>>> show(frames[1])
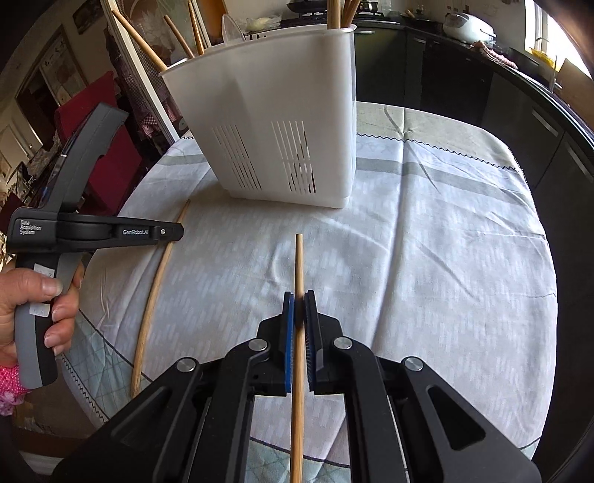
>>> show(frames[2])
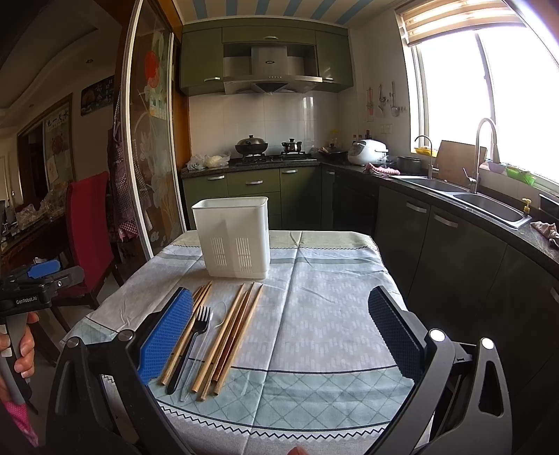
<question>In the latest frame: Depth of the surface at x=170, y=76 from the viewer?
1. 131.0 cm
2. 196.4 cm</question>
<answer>1</answer>
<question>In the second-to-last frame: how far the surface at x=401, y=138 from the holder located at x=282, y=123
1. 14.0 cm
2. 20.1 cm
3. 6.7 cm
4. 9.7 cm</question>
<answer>2</answer>
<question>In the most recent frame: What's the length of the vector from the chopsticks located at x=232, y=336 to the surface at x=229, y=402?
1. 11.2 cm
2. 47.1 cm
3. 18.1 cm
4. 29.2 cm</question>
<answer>1</answer>
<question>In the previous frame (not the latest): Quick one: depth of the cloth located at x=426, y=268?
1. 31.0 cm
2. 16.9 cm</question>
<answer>2</answer>
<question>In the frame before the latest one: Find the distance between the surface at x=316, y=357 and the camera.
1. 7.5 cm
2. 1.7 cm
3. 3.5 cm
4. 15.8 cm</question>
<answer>1</answer>
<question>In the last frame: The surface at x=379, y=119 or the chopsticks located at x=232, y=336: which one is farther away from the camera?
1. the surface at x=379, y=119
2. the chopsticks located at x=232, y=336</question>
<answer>1</answer>
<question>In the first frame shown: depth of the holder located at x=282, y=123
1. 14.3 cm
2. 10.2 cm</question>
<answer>1</answer>
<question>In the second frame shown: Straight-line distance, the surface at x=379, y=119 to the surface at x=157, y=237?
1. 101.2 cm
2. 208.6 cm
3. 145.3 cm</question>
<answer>2</answer>
